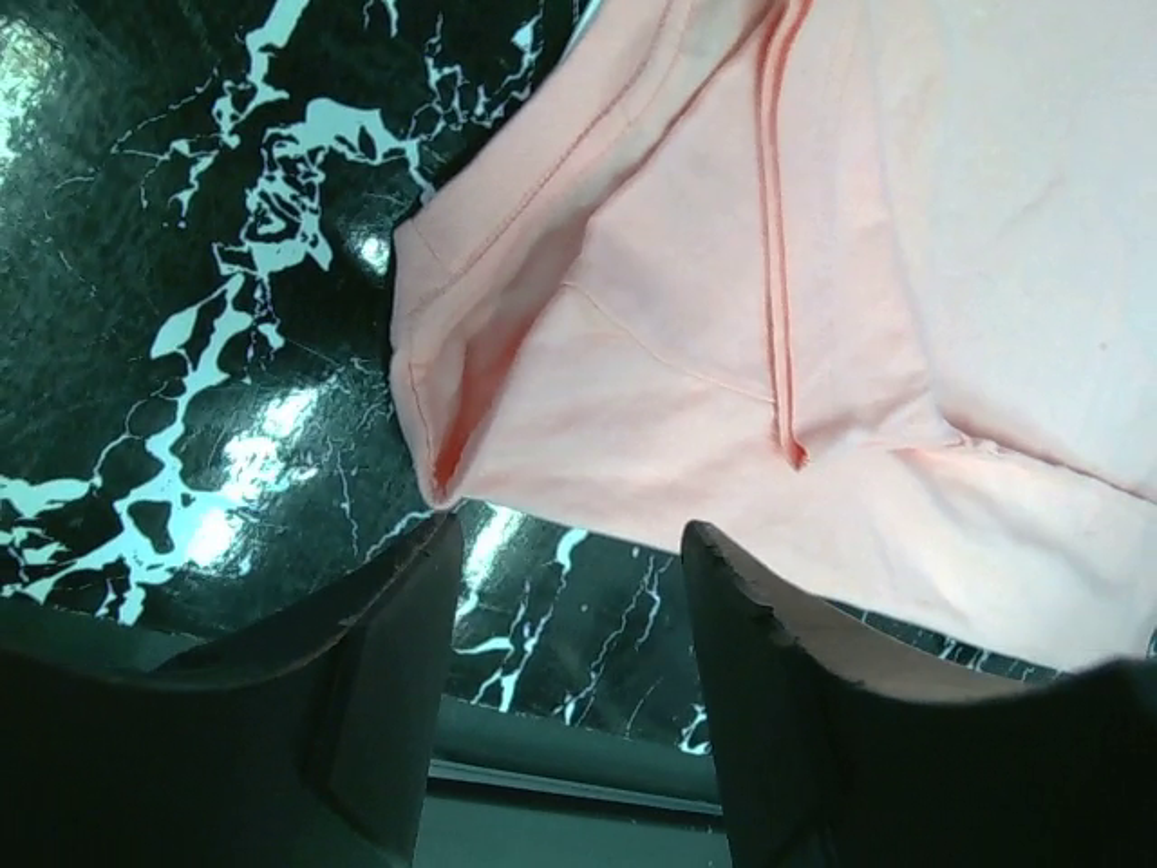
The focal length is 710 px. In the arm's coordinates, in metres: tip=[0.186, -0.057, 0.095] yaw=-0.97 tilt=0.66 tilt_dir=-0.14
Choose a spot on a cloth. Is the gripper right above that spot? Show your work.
Cloth: pixel (792, 279)
Going straight down, the gripper lands at: (458, 418)
Error right in the image ≈ 0.133 m
Error up in the image ≈ 0.031 m
Image right, in the arm's axes = (cos(yaw), sin(yaw)) = (cos(-0.97), sin(-0.97)) = (0.565, -0.825)
Image up, in the arm's axes = (-sin(yaw), cos(yaw)) = (0.825, 0.565)
Move = error right × image right + error up × image up = 0.133 × (0.565, -0.825) + 0.031 × (0.825, 0.565) = (0.101, -0.092) m
Goal = tip + move = (0.186, -0.057) + (0.101, -0.092) = (0.287, -0.149) m
Distance to move = √(0.101² + (-0.092)²) = 0.137 m
Lined up (within 0.02 m)? 0.137 ≥ 0.02, so no
